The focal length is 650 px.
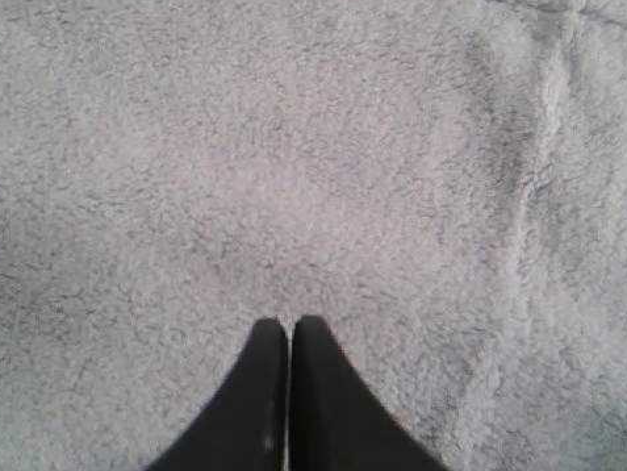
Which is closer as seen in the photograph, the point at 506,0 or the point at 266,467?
the point at 266,467

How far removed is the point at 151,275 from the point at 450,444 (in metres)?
0.08

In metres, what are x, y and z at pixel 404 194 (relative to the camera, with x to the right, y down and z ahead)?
(0.022, -0.010, 0.159)

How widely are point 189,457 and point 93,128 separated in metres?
0.10

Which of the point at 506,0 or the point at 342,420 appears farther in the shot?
the point at 506,0

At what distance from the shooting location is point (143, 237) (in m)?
0.16

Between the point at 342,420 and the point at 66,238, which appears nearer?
the point at 342,420

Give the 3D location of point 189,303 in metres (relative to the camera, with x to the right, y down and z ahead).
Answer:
(-0.030, 0.016, 0.156)

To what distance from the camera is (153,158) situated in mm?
157

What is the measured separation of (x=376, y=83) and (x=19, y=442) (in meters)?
0.12

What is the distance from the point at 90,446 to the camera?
0.499ft

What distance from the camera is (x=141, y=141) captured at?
0.16m

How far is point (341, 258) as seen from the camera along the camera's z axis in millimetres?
157

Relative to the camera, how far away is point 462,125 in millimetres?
161

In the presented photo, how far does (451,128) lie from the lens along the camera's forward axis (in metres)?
0.16

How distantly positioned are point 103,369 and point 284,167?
2.52 inches

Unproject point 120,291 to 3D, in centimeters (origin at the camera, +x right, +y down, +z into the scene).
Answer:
(-4.6, 1.3, 15.5)

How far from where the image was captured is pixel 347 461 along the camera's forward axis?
0.245ft

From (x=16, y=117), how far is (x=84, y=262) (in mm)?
40

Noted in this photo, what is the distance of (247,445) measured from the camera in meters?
0.08
